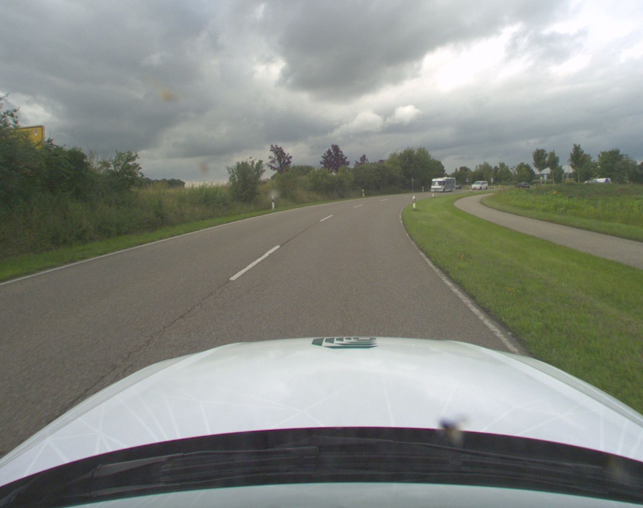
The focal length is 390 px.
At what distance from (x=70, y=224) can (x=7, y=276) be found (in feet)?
16.3

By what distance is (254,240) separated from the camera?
11.9 meters

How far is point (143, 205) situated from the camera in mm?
16014

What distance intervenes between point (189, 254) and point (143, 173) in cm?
923

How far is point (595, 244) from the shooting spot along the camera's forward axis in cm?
1024

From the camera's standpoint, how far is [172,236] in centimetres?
1291

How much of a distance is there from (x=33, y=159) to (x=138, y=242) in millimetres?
3612

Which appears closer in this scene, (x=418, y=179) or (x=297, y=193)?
(x=297, y=193)

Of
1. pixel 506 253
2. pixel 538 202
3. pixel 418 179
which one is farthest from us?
pixel 418 179

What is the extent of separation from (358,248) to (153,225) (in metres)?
9.61

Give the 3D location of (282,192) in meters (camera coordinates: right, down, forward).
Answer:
(-3.53, -5.69, 36.19)

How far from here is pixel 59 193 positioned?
523 inches

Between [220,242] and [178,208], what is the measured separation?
833 centimetres

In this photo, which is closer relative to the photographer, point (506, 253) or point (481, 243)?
point (506, 253)

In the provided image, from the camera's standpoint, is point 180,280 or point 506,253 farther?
point 506,253

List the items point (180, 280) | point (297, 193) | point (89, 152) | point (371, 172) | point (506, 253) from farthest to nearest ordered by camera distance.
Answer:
point (371, 172) → point (297, 193) → point (89, 152) → point (506, 253) → point (180, 280)

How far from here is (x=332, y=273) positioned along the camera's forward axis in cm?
713

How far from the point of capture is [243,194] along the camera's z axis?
2864 cm

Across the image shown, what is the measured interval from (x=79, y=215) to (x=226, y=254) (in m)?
5.78

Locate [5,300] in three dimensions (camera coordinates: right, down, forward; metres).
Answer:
(-4.26, 0.58, 5.71)

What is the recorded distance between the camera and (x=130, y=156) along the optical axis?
1663 centimetres

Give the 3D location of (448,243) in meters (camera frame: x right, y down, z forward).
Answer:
(3.34, -0.30, 10.24)

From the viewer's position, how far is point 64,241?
11321 mm
